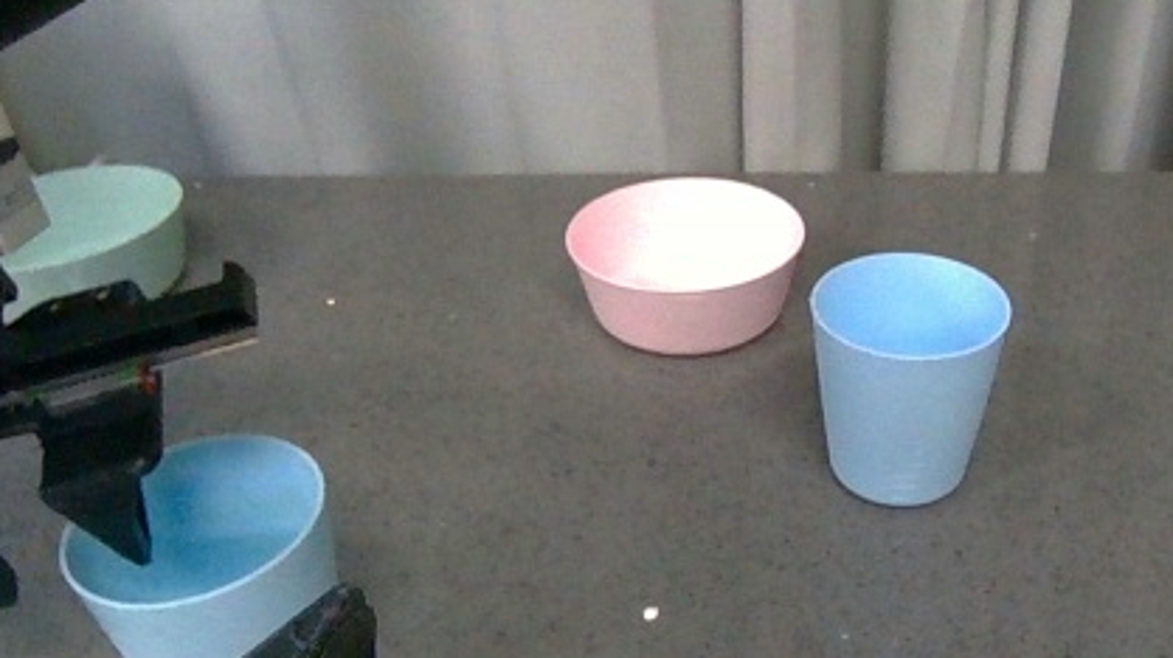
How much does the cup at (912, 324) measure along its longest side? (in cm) 10.4 cm
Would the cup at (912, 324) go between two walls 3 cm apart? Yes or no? No
